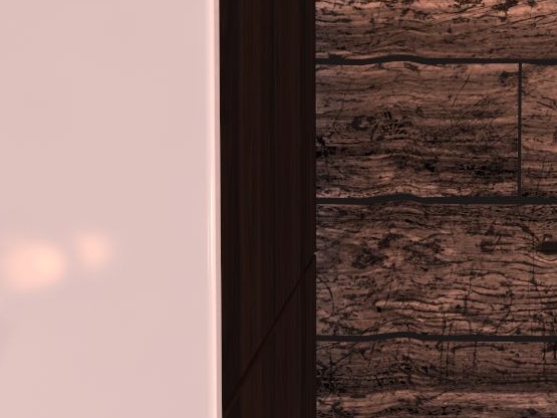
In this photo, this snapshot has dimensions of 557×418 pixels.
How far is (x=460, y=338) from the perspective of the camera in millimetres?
1226

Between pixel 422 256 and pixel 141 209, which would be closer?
pixel 141 209

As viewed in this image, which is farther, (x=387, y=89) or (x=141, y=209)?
(x=387, y=89)

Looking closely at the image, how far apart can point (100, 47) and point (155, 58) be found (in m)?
0.02

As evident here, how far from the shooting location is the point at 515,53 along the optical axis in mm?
1200

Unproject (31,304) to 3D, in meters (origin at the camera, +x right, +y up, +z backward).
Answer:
(-0.08, -0.03, -0.31)

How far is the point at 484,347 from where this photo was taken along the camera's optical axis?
1.22 meters

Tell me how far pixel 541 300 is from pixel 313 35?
519 millimetres

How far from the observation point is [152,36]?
0.30 m

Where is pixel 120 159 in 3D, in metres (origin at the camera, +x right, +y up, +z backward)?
(-0.05, 0.02, -0.30)

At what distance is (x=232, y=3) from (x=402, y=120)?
0.88 meters

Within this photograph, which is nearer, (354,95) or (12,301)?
(12,301)

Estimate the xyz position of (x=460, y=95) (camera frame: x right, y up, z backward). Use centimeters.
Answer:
(25, 16, -121)

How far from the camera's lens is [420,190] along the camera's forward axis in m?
1.22

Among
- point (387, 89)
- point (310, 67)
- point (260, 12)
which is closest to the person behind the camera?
point (260, 12)

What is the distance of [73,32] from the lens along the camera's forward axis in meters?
0.30

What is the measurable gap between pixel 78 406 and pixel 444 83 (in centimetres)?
98

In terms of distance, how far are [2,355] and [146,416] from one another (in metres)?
0.05

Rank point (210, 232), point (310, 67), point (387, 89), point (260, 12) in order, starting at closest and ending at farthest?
point (210, 232) < point (260, 12) < point (310, 67) < point (387, 89)

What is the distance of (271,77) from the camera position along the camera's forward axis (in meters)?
0.51

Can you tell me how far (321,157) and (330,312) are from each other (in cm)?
22

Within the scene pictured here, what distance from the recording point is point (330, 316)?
48.8 inches

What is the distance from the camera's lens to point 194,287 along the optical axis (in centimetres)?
30
